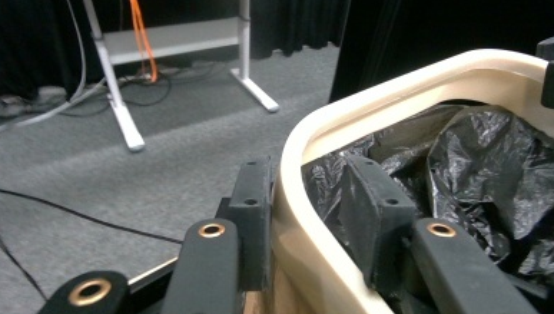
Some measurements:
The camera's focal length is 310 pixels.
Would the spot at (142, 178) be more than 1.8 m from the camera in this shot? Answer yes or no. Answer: no
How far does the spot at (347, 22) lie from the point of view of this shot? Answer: 1.32 m
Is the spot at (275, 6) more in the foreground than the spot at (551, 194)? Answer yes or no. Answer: no
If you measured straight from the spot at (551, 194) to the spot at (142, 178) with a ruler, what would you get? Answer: 1.36 m
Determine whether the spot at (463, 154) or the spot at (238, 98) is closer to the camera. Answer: the spot at (463, 154)
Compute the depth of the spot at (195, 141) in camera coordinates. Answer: 1.52 m
